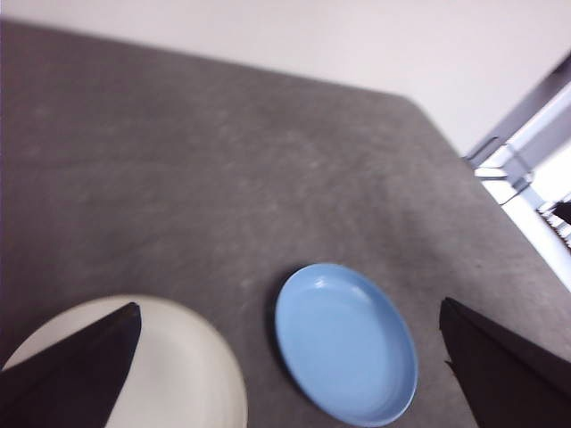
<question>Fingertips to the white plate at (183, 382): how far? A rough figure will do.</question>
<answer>approx. 312 mm</answer>
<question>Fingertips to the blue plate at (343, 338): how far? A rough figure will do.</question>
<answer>approx. 411 mm</answer>
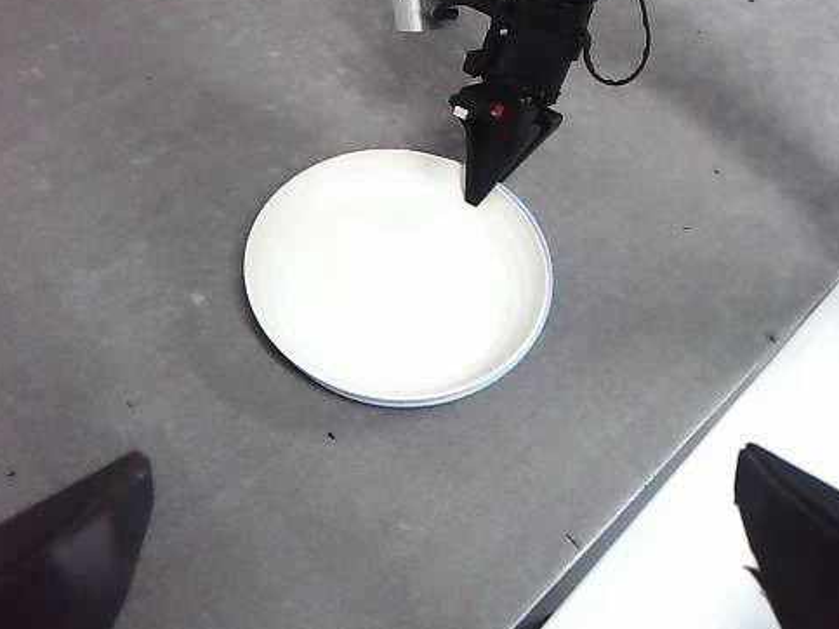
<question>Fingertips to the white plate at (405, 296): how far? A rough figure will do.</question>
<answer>approx. 431 mm</answer>
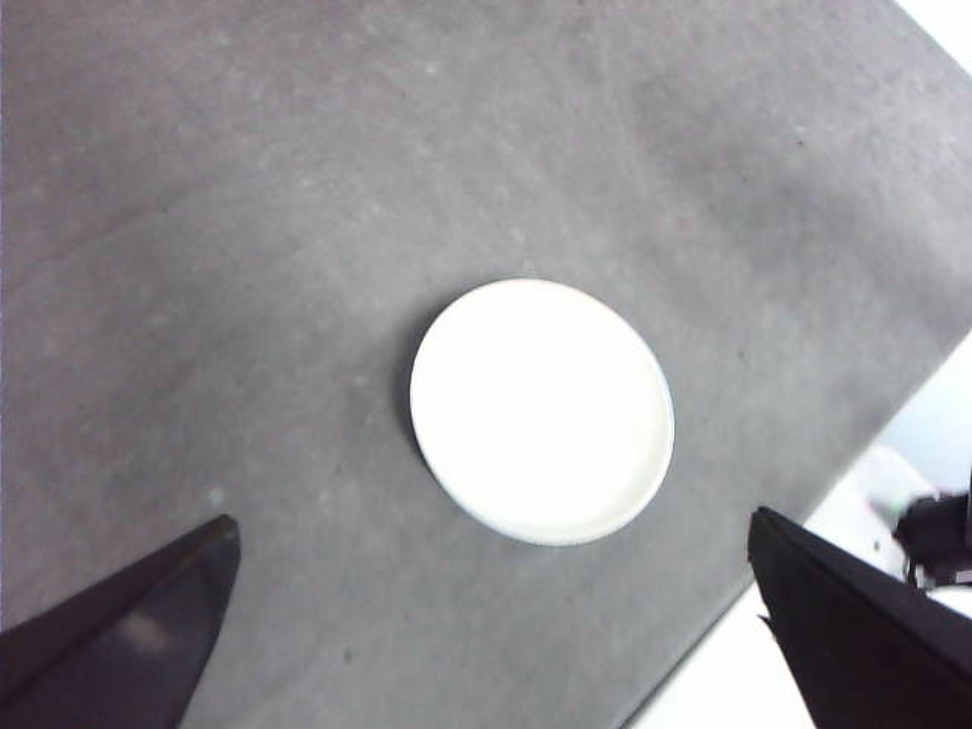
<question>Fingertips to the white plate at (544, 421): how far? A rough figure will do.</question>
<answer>approx. 403 mm</answer>
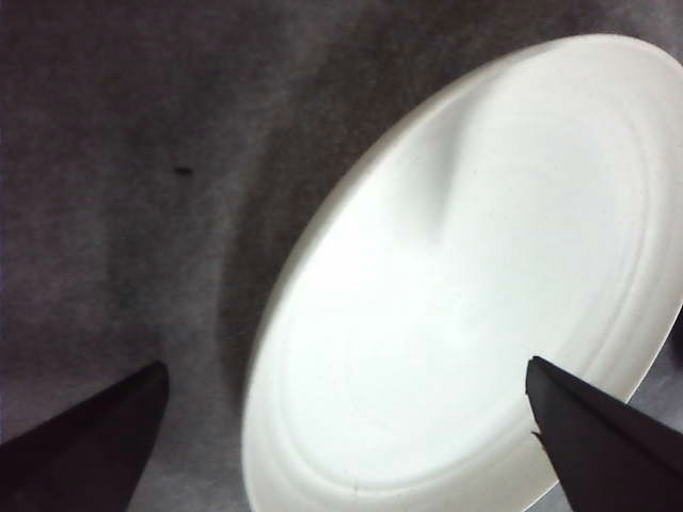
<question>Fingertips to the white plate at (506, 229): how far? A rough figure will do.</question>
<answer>approx. 81 mm</answer>
